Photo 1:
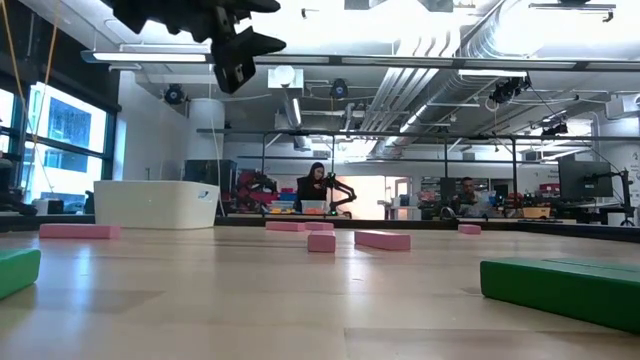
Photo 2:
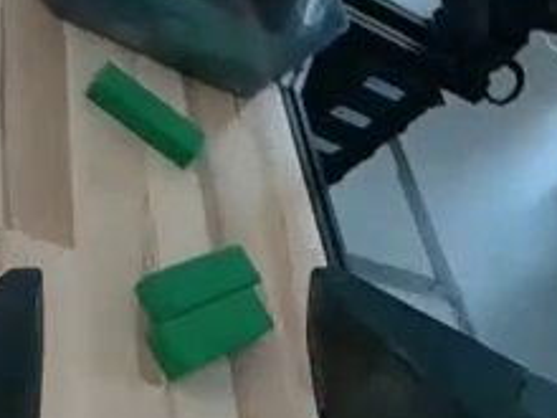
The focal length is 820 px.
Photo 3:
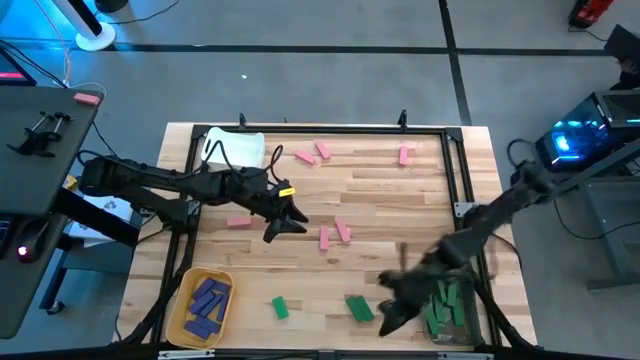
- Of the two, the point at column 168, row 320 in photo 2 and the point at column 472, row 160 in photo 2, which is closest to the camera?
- The point at column 168, row 320 in photo 2.
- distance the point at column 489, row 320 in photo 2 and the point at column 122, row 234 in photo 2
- Approximately 2216 mm.
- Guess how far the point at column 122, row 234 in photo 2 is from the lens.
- Approximately 424 mm.
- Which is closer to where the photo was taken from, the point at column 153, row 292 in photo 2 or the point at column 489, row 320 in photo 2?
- The point at column 153, row 292 in photo 2.
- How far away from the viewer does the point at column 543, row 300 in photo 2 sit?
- Approximately 2829 mm.
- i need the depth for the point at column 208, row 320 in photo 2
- Approximately 413 mm.
